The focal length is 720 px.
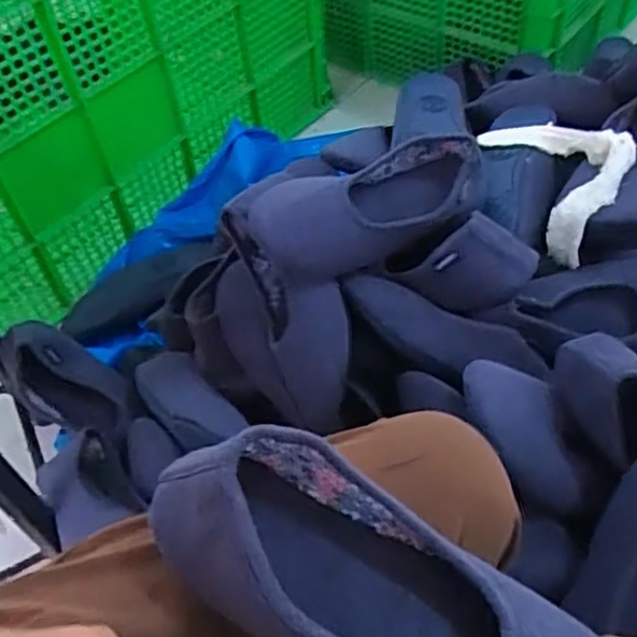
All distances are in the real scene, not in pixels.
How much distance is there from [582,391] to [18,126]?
74.1 centimetres

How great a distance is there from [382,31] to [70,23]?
633 mm

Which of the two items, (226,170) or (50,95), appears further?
(226,170)

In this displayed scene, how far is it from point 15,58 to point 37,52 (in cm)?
3.1

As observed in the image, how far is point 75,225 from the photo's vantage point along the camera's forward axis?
3.539ft

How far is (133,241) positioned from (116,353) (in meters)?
0.229

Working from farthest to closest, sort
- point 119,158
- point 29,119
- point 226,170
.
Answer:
point 226,170, point 119,158, point 29,119

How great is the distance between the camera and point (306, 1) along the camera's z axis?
122.8cm

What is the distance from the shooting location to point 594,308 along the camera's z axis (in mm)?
716

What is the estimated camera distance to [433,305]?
0.671m

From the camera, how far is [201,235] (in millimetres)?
1089

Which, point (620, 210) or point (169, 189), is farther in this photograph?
point (169, 189)

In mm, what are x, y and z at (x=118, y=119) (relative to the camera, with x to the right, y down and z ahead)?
(-280, -279, 1004)

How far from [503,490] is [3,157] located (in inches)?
30.27

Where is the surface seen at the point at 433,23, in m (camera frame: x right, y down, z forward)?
(0.208, -0.536, 1.275)

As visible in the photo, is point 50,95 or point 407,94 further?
point 50,95

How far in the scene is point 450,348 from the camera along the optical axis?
2.138ft

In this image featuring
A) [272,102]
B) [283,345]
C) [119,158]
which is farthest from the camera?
[272,102]

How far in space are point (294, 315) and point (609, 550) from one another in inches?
12.84

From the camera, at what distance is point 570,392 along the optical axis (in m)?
0.579

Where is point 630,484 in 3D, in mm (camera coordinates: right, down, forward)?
(232, 123, 534)

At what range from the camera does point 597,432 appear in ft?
1.821

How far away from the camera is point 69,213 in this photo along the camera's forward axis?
3.365ft
